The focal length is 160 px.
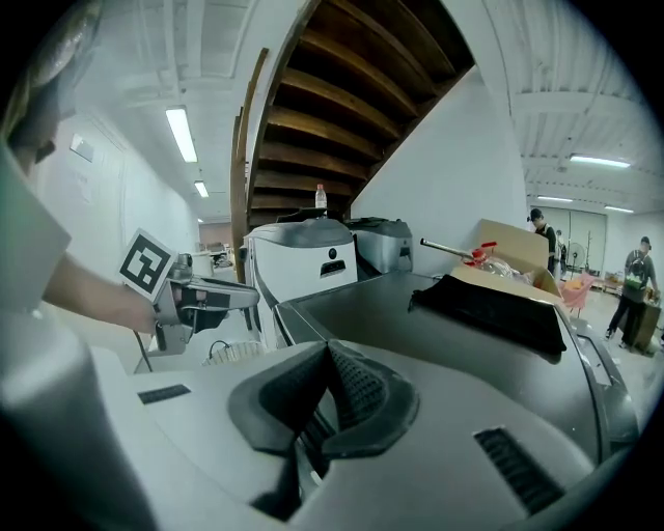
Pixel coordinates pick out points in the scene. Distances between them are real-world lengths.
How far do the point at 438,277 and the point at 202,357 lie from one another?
191.5cm

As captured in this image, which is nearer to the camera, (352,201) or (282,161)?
(282,161)

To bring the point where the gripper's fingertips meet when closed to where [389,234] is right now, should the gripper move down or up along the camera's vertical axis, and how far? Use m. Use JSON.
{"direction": "up", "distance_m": 0.260}

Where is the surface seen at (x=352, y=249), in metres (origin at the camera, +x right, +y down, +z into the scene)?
(0.111, -0.078, 0.839)

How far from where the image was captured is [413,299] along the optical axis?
363 millimetres

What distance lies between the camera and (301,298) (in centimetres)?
40.4

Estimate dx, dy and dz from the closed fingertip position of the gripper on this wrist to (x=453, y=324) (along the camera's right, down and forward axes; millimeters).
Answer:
(241, 62, 138)

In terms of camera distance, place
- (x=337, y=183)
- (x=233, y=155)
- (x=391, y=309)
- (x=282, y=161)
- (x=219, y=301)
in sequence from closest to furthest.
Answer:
1. (x=219, y=301)
2. (x=391, y=309)
3. (x=282, y=161)
4. (x=233, y=155)
5. (x=337, y=183)

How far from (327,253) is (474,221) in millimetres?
1192

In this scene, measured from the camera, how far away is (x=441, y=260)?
47.42 inches

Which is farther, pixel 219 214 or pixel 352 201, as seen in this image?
pixel 219 214

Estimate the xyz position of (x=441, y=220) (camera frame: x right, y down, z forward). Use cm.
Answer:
(93.1, -37.0, 114.7)

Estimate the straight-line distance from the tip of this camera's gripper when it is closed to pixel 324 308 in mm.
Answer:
247

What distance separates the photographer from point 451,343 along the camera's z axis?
19.7 centimetres

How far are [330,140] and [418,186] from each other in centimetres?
85.7

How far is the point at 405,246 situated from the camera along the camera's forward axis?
3.734 ft

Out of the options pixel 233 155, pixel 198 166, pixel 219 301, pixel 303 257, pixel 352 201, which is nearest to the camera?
pixel 219 301

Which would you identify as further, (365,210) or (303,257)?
(365,210)

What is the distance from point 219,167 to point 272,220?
226.4 cm

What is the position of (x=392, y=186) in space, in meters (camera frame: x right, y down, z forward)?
(0.610, -0.777, 1.415)

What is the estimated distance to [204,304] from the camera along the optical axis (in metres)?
0.166

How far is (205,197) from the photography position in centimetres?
328.1

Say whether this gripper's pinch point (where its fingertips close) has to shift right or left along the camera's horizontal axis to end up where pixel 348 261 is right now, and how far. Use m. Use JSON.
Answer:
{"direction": "right", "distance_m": 0.092}

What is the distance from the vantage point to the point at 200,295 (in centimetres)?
16.3

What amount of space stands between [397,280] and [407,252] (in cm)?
75.6

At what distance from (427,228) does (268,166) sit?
1.480 meters

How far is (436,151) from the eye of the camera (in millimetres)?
1015
